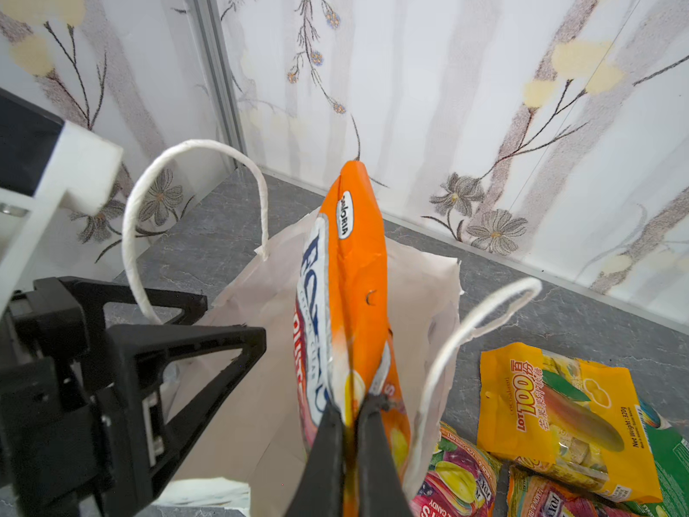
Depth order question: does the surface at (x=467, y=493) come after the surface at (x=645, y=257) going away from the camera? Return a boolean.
False
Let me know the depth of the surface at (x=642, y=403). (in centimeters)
~39.7 cm
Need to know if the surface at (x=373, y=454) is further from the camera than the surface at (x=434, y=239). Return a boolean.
False
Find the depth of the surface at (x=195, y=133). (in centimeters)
~58.6 cm
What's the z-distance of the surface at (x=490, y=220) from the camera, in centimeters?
~56.3 cm
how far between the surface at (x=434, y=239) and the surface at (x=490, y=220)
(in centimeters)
~11.0 cm
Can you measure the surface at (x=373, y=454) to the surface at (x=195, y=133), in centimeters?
~66.4 cm
